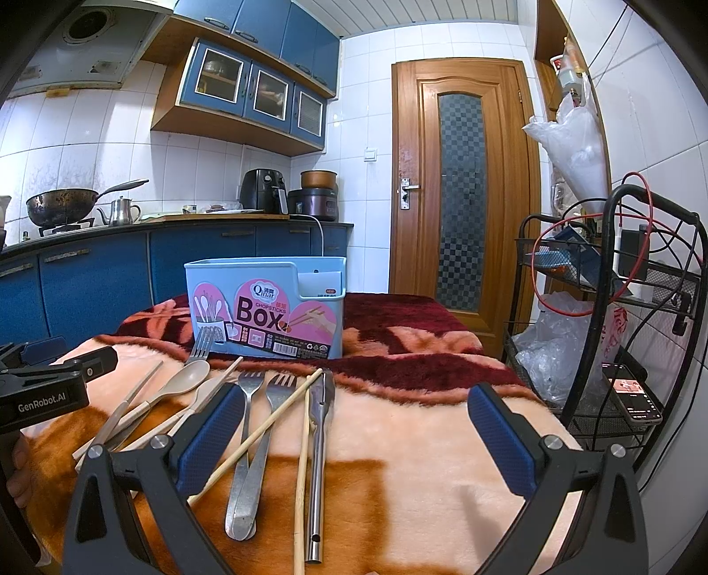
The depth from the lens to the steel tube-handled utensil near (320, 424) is 17.8cm.
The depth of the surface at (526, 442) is 6.3cm.
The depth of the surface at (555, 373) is 30.0cm.
